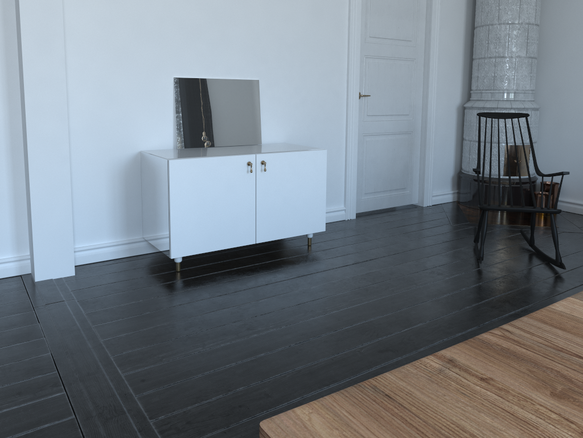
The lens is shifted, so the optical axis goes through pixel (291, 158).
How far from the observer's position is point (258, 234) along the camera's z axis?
3422 mm

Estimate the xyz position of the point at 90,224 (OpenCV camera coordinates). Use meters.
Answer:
(-1.34, 0.43, 3.33)

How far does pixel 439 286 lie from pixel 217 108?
1.97 metres

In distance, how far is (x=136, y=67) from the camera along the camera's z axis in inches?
133

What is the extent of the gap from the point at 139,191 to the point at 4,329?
1.28 metres

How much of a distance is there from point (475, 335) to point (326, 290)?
0.86m

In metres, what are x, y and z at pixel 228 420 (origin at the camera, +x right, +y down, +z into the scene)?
(-0.22, 0.91, 1.75)

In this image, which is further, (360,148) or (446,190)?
(446,190)

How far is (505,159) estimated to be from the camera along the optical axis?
490 cm

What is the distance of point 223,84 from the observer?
12.3 ft

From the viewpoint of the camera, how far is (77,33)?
3.16m

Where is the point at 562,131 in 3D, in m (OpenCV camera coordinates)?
(2.70, -0.28, 5.00)

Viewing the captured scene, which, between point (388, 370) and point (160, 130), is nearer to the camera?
point (388, 370)

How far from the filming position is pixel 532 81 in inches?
194

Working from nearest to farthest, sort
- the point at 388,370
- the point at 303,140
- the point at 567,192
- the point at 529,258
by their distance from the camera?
the point at 388,370 → the point at 529,258 → the point at 303,140 → the point at 567,192

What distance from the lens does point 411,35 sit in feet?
16.0

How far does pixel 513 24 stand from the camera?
4782mm

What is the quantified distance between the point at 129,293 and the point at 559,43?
4.57 meters

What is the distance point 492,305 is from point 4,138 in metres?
2.97

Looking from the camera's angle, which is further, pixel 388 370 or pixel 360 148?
pixel 360 148

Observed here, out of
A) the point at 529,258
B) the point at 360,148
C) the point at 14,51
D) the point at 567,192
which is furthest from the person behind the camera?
the point at 567,192

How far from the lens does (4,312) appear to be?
2.58m

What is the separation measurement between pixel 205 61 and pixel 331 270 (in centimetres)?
174
